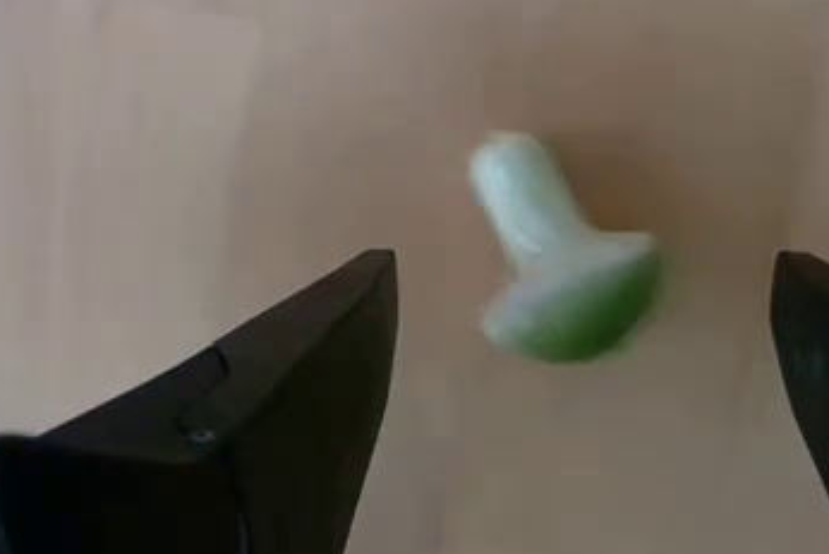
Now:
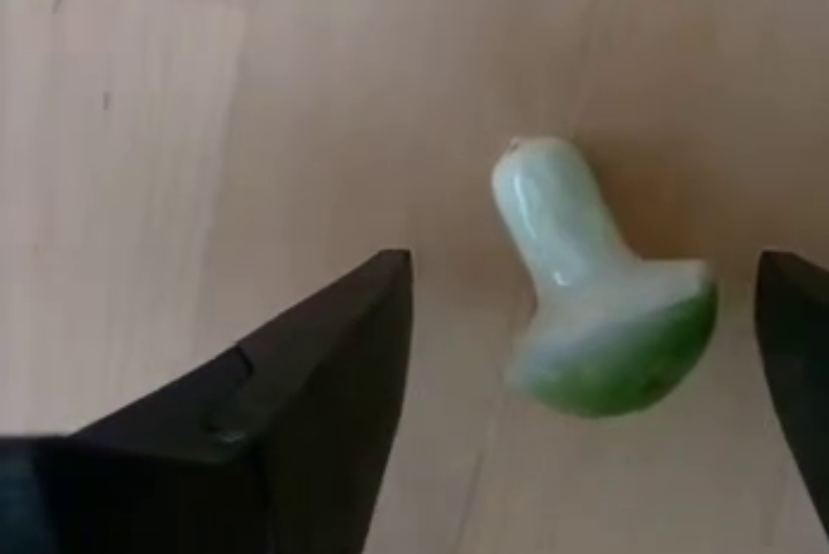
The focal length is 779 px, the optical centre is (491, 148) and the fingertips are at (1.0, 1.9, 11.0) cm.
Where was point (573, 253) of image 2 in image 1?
[540, 227]
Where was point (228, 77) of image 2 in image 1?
[243, 85]
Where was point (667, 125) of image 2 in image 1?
[617, 120]
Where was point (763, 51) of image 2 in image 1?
[697, 57]
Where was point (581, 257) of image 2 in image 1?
[547, 231]
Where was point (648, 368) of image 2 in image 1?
[607, 320]
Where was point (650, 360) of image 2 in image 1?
[609, 314]
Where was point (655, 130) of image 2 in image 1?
[607, 125]
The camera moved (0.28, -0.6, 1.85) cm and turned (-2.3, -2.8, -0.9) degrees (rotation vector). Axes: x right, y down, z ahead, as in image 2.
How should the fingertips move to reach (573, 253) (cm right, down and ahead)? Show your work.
Match in image 1: (540, 227)
Lens distortion: small
Without the rotation = (540, 227) rotated by (2.3, 2.8, 0.9) degrees = (577, 197)
Parallax in y = 197 - 253 = -56 px
Pixels from centre = 197 - 148 = 49 px
Depth = (focal length * move down - pixels from centre * move ahead) / parallax = (779 * (-0.6) - 49 * 1.85) / (-56) = (-467.4 - 90.65) / (-56) = -558.05 / (-56) = 10.0 cm
Right of the camera = (x - centre x) * depth / focal length = (573 - 491) * 10.0 / 779 = 1.1 cm
Down from the camera = (y - centre y) * depth / focal length = (253 - 148) * 10.0 / 779 = 1.3 cm
Offset = (right, down, depth) - fingertips = (1.1, 1.3, 10.0) - (1.0, 1.9, 11.0) = (0.1, -0.6, -1.0) cm
Between the fingers? yes
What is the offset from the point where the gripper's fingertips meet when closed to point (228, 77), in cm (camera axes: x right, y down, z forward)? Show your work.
Match in image 1: (243, 85)
Lens distortion: small
Without the rotation = (243, 85) rotated by (2.3, 2.8, 0.9) degrees = (285, 51)
Parallax in x = 285 - 228 = 57 px
Pixels from centre = 285 - 491 = -206 px
Depth = (focal length * move right - pixels from centre * move ahead) / parallax = (779 * 0.28 - (-206) * 1.85) / 57 = (218.12 - (-381.1)) / 57 = 599.22 / 57 = 10.5 cm
Right of the camera = (x - centre x) * depth / focal length = (228 - 491) * 10.5 / 779 = -3.5 cm
Down from the camera = (y - centre y) * depth / focal length = (77 - 148) * 10.5 / 779 = -1.0 cm
Offset = (right, down, depth) - fingertips = (-3.5, -1.0, 10.5) - (1.0, 1.9, 11.0) = (-4.5, -2.9, -0.5) cm
Between the fingers? no
